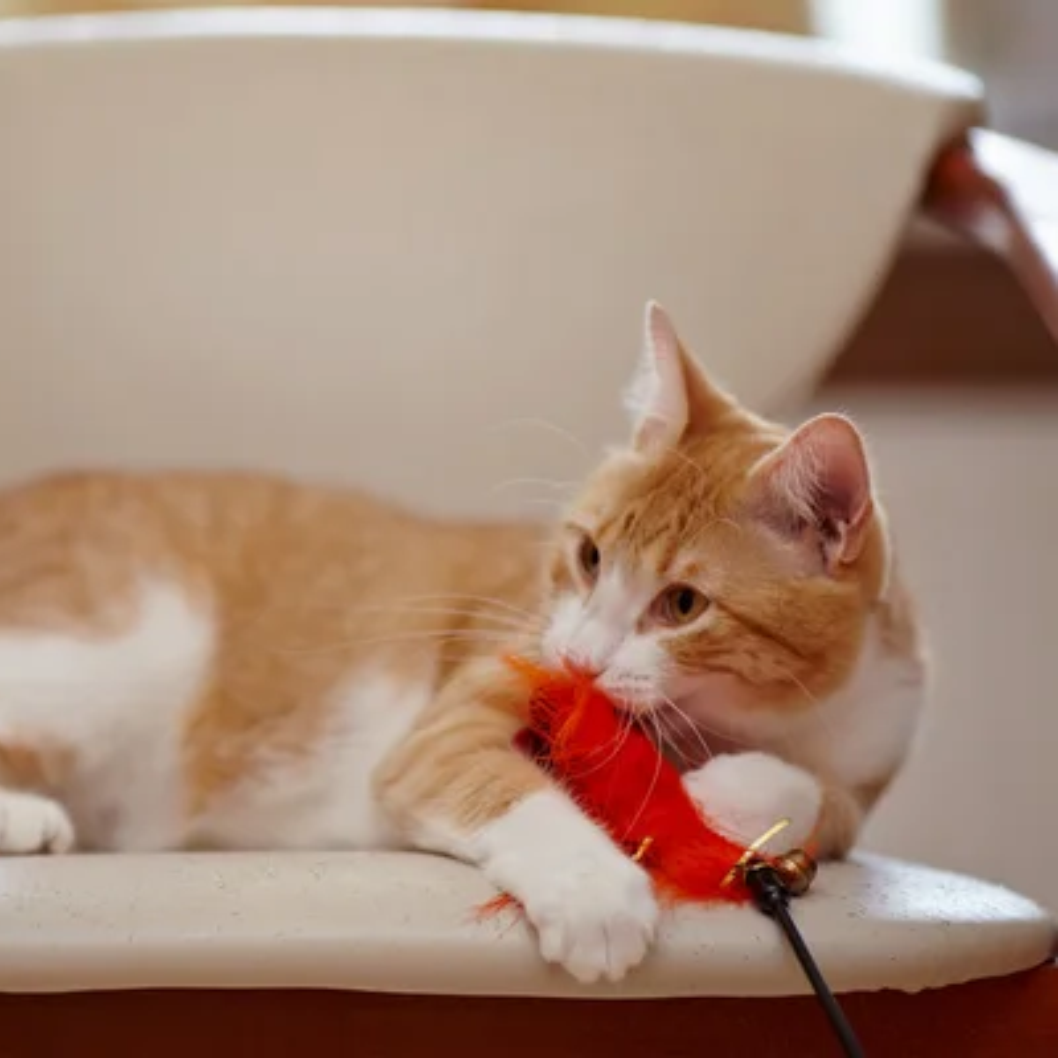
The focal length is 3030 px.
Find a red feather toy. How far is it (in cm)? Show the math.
Pixel: (636, 792)
Endpoints: (506, 659), (749, 897)
Size in the image = sqrt((749 - 506)^2 + (897 - 659)^2) = 340 px
Physical size: about 11.0 cm
Depth = focal length * physical size / size in the image = 3030 * 11.0 / 340 = 98.0 cm
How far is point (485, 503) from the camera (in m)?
1.295
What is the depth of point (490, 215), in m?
1.280
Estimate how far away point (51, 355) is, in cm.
127.1
